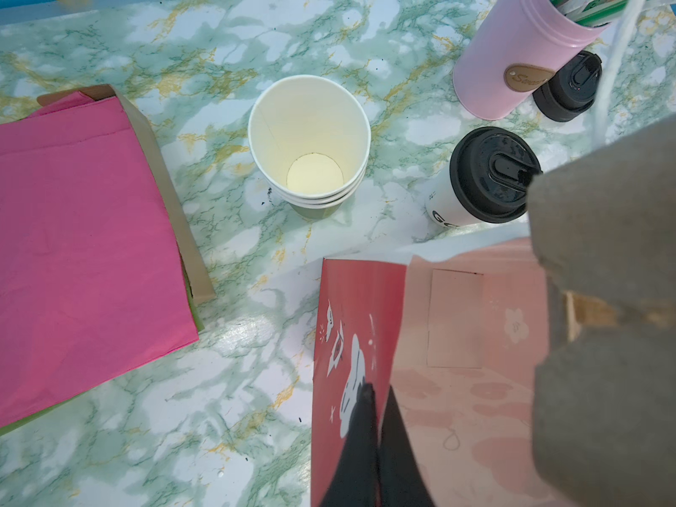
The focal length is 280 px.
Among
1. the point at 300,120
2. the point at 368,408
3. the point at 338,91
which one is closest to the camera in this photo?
the point at 368,408

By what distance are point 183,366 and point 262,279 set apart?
113 millimetres

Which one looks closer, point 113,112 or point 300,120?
point 300,120

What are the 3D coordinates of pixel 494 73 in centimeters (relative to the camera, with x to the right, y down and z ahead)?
(18.7, -20.3, 31.1)

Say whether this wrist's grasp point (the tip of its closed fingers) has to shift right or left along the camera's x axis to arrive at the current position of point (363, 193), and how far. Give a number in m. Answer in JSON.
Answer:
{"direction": "right", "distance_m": 0.022}

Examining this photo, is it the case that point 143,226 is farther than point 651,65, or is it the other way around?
point 651,65

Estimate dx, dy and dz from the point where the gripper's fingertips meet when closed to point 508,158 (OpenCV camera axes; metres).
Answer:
(0.147, -0.127, 0.145)

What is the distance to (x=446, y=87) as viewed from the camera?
1.236 ft

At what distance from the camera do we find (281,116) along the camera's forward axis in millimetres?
234

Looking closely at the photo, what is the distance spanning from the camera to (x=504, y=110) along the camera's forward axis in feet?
1.170

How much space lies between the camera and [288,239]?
342mm

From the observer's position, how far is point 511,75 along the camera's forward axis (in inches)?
11.72

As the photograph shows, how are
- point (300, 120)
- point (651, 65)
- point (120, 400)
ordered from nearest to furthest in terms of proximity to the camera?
point (300, 120) → point (120, 400) → point (651, 65)

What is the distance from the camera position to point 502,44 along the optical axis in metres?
0.283

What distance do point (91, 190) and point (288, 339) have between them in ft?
0.746

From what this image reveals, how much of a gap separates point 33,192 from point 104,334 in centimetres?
13.3

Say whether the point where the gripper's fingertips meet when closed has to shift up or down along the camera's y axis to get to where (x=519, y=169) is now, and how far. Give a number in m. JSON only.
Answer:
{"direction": "up", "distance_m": 0.118}

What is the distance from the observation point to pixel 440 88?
37.6 cm

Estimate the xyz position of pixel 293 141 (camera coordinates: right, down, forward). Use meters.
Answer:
(-0.041, -0.102, 0.275)

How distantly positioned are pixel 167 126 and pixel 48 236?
149 millimetres

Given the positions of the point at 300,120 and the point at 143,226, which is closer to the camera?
the point at 300,120

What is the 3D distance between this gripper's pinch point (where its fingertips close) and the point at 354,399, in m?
0.019

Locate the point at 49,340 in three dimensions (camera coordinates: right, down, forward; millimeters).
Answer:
(-228, 64, 260)

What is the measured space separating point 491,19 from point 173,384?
0.507 metres

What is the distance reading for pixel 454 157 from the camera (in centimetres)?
25.6

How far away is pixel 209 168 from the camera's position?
0.341 meters

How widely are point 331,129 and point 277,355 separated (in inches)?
9.14
